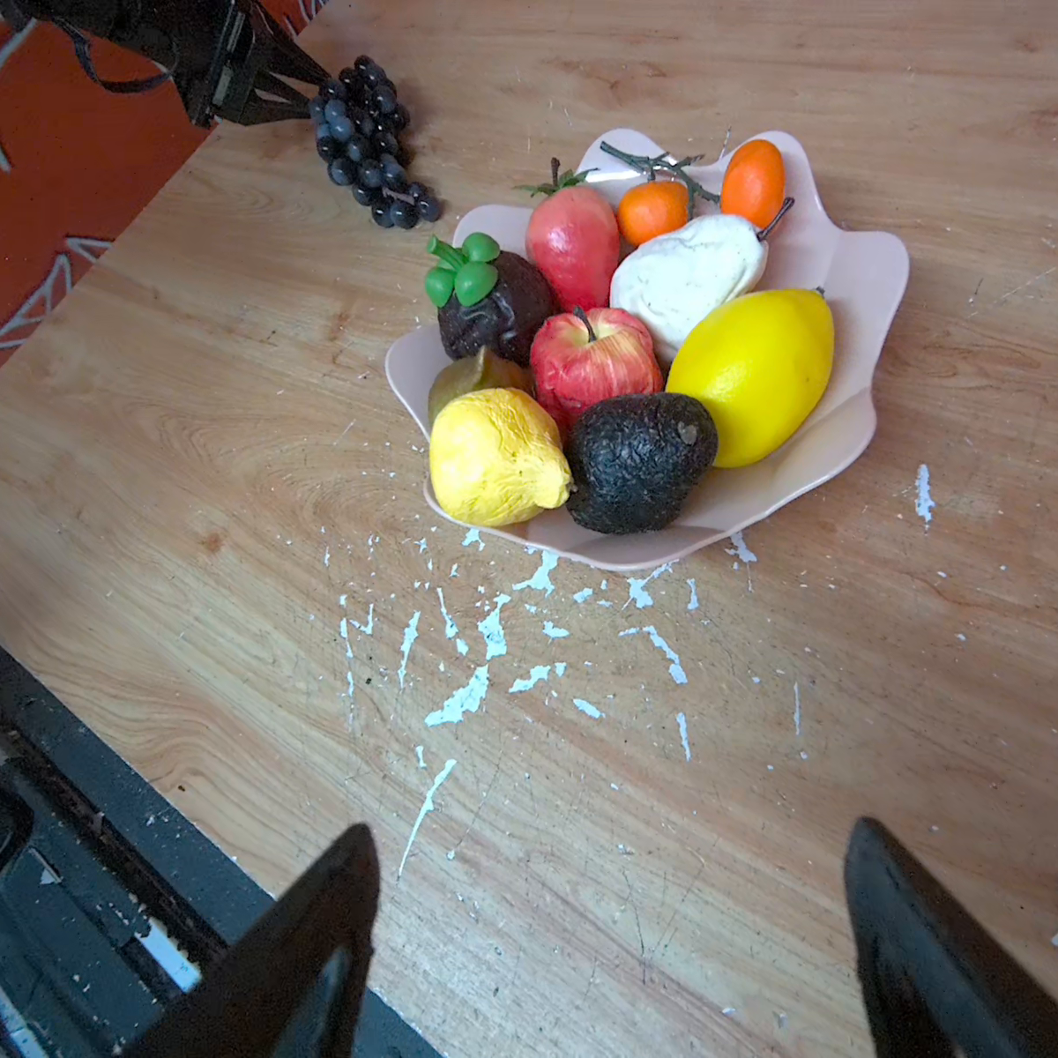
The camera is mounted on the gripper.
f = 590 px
Input: If you stuck a marker halfway between the yellow lemon and the yellow pear located at [497, 459], which side of the marker would the yellow pear located at [497, 459] be on, right or left?
Output: Left
Input: For a person standing where the camera is and facing the same way, which hand, left or right, is farther from the yellow lemon?
Output: Left
Input: From the camera's view, the space between the white pear located at [689, 270] and the yellow pear located at [497, 459] lies on which side of the white pear located at [689, 270], right or left?
Output: Left
